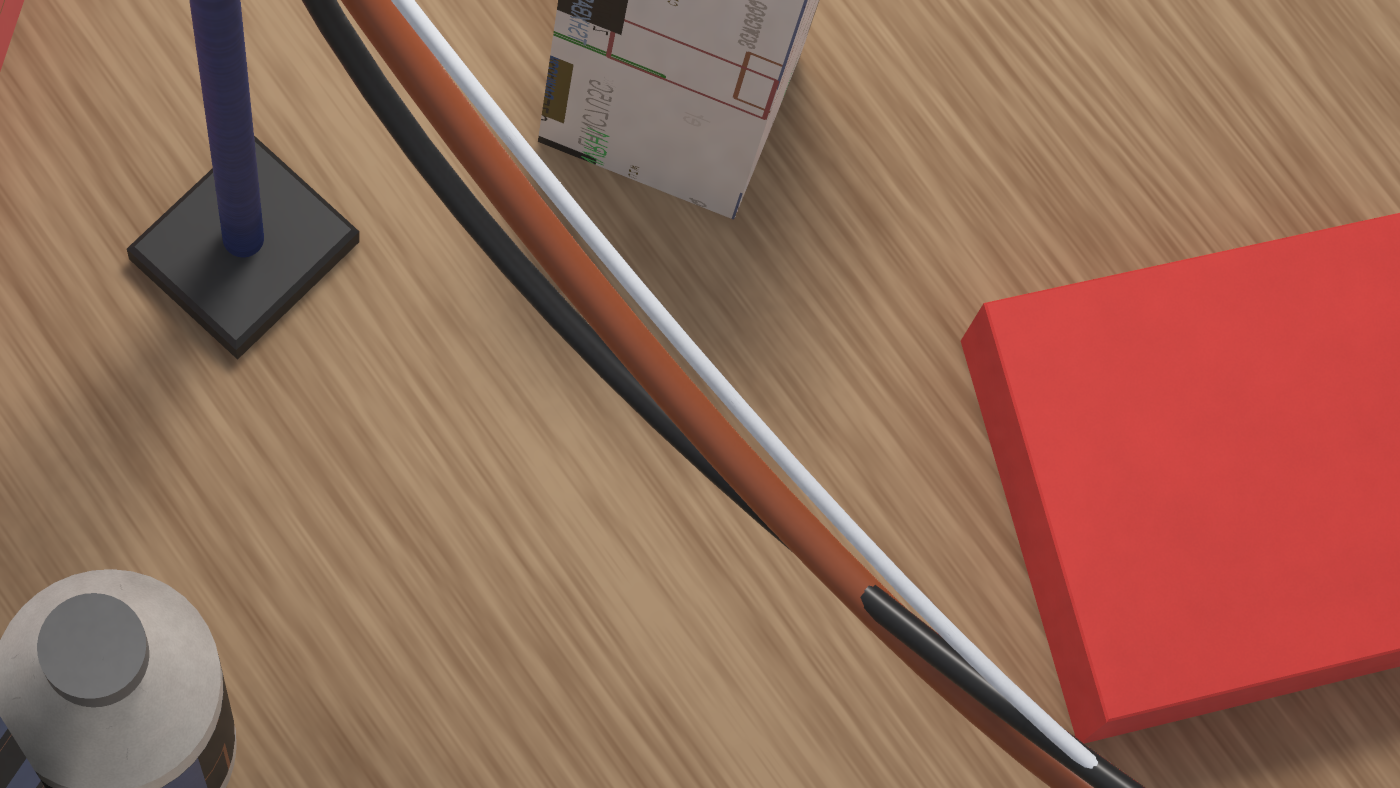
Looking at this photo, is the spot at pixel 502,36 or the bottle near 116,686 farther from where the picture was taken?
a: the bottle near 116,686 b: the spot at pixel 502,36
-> b
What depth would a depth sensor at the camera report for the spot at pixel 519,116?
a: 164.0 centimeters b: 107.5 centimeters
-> b
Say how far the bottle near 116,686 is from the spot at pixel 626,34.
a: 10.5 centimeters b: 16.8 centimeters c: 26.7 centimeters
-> c
